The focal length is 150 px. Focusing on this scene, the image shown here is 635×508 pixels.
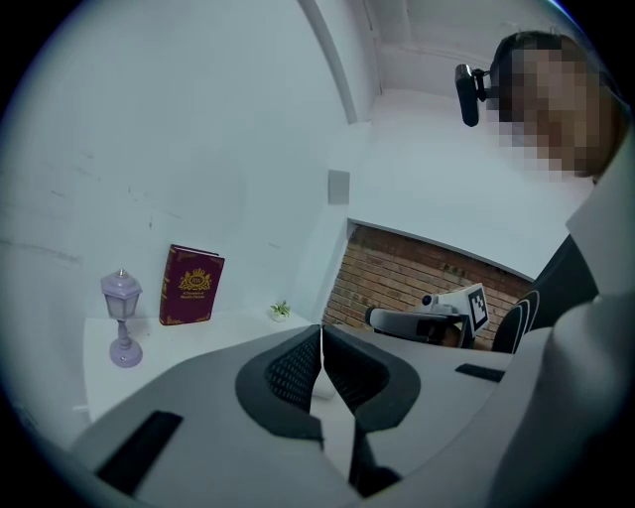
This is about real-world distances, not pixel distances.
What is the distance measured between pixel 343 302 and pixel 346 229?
1.728 feet

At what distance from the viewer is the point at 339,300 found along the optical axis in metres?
1.063

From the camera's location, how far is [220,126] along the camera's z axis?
29.6 cm

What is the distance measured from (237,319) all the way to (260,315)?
0.123 m

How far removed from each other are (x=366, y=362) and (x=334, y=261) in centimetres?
95.5

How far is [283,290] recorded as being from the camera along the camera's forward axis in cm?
82.3

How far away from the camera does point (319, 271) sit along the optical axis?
94.3cm

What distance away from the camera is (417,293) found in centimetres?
87.9

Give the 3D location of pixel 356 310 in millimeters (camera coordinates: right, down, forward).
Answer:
(273, 415, 1007)

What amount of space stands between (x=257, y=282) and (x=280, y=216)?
309mm

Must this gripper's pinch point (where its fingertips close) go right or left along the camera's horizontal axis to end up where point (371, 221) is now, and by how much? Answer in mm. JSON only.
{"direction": "right", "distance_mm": 339}

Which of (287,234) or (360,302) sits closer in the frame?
(287,234)

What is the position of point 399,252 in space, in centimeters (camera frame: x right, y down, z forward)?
(56.8, 0.5, 97.4)

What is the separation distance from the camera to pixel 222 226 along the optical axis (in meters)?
0.422

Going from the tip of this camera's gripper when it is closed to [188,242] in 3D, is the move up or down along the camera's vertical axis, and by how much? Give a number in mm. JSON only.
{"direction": "up", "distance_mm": 79}

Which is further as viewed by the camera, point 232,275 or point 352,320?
point 352,320

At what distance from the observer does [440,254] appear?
86.2 centimetres

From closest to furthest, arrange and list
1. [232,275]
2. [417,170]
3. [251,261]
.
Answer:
[232,275] → [251,261] → [417,170]

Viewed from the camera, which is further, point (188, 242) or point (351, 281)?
point (351, 281)

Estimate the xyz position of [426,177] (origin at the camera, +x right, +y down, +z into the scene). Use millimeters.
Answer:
(736, -512, 831)

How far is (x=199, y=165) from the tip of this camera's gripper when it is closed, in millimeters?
464

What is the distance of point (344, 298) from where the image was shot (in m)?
1.054

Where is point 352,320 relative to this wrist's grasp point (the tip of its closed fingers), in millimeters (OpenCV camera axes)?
(238, 442, 891)

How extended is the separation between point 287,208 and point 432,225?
0.855 metres

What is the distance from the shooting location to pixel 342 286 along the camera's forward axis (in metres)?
1.075

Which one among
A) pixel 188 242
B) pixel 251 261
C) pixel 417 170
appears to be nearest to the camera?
pixel 188 242

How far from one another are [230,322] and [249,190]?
47.1cm
